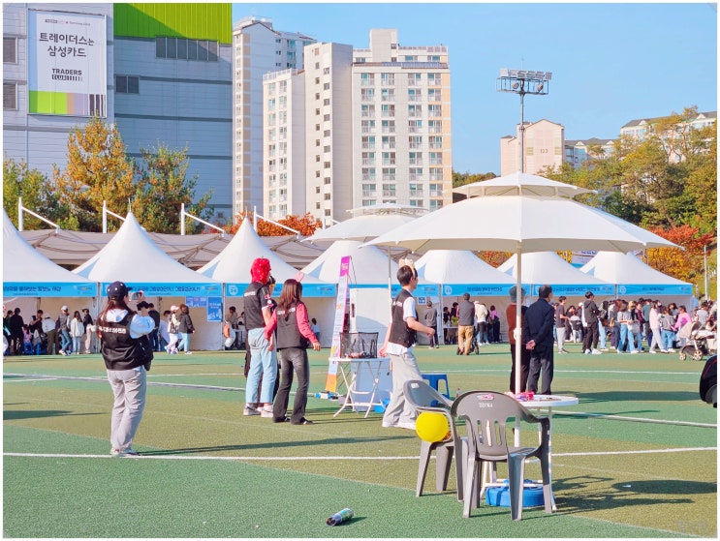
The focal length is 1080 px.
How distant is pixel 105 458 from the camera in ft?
33.8

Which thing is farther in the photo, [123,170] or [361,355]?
[123,170]

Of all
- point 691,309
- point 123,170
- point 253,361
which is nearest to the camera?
point 253,361

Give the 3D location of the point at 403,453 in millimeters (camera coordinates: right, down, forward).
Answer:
(426, 1788, 10531)

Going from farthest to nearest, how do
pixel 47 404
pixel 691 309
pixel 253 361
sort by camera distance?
pixel 691 309, pixel 47 404, pixel 253 361

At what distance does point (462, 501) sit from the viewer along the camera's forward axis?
8.02 m

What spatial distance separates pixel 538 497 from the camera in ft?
25.7

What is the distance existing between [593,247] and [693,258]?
229ft

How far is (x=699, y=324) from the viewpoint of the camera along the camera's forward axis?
29469 mm

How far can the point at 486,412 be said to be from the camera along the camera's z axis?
24.5 feet

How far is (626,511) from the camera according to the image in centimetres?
757

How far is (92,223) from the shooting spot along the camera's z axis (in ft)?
199

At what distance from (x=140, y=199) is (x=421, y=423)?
5230 cm

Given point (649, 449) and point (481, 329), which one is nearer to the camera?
point (649, 449)

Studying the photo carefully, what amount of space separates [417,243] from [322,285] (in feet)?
79.8

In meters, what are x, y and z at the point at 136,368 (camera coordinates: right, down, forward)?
(-2.11, 0.92, 10.17)

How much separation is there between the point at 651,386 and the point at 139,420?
11.6 meters

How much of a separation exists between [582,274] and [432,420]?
1391 inches

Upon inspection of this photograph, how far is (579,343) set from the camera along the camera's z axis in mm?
42750

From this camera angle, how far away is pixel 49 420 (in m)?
13.8

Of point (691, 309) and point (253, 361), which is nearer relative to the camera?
point (253, 361)

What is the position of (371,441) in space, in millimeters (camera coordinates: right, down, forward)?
(124, 1826, 11484)

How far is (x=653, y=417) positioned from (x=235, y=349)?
24.4 m
